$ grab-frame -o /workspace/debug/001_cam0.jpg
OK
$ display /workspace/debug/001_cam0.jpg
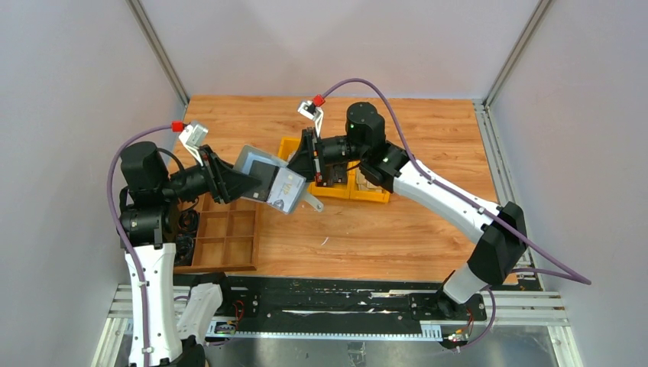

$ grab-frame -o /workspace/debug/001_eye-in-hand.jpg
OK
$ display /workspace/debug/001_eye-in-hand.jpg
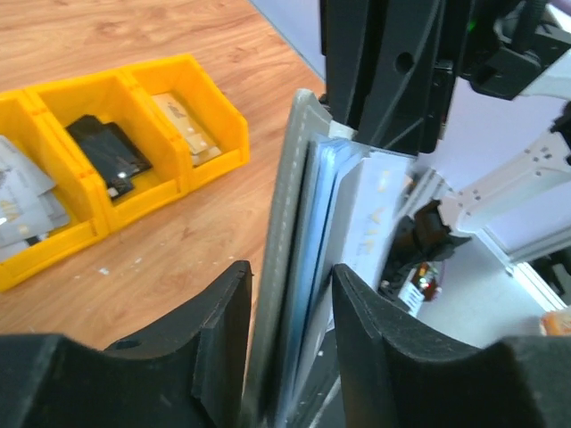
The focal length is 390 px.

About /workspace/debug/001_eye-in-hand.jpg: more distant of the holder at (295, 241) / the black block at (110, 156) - the black block
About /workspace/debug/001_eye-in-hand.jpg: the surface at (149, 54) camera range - 64.9 cm
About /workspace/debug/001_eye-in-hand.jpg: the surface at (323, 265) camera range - 13.9 cm
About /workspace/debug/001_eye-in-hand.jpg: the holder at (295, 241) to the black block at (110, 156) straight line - 45.3 cm
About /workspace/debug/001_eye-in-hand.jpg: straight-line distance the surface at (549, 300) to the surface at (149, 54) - 103.9 cm
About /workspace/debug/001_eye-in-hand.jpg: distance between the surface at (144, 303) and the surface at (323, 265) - 37.9 cm
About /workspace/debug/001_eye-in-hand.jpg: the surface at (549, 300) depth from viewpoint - 92.7 cm
